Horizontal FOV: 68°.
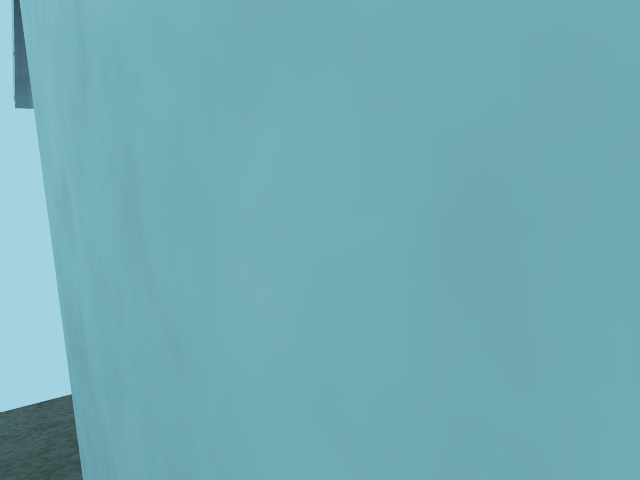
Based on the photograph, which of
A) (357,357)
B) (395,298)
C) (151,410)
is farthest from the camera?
(151,410)

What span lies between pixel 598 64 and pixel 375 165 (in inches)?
3.50

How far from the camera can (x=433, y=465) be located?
183mm

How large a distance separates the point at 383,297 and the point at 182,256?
0.277 m

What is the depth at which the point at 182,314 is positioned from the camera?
450 mm

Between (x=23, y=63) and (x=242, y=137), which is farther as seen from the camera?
(x=23, y=63)

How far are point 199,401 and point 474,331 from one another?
1.119 feet

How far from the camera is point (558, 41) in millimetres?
125

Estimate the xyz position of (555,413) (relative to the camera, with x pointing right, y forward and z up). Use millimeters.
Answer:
(68, 138, -50)

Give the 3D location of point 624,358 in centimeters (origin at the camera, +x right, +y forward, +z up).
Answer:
(7.7, 12.0, -3.0)

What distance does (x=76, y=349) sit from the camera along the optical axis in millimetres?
1486

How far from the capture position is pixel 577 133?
12.3 centimetres

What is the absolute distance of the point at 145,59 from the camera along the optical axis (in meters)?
0.458

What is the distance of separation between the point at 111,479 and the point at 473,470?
1.163m

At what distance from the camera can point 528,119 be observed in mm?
134

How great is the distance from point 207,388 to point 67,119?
85.1 cm

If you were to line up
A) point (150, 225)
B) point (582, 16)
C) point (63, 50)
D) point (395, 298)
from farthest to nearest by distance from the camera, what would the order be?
point (63, 50), point (150, 225), point (395, 298), point (582, 16)

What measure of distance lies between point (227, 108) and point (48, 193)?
5.635ft

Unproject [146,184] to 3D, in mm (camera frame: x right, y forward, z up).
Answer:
(-187, 509, 60)

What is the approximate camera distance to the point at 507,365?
5.89 inches

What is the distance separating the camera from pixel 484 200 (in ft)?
0.492

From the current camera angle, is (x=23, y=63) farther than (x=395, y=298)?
Yes

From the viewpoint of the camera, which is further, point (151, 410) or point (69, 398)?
point (69, 398)
